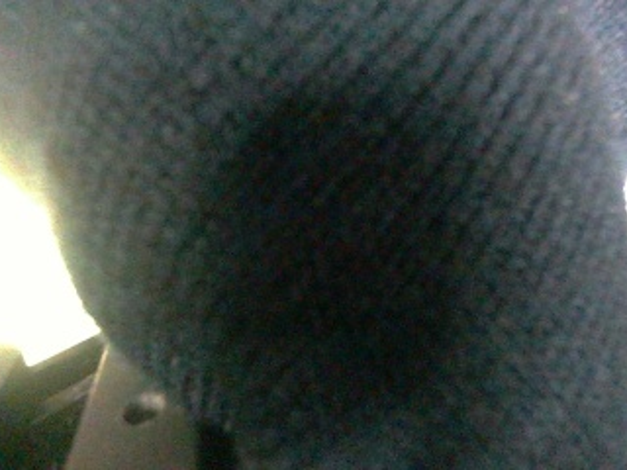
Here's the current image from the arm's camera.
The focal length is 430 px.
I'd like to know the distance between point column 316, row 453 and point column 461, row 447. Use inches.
approximately 0.7 inches

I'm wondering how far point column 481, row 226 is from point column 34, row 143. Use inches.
approximately 2.0 inches

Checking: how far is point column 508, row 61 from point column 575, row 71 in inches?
approximately 0.3 inches

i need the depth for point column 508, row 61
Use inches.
approximately 1.7 inches

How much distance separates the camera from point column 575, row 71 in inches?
approximately 1.7 inches

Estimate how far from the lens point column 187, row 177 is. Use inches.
approximately 1.8 inches

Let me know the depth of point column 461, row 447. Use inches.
approximately 1.9 inches

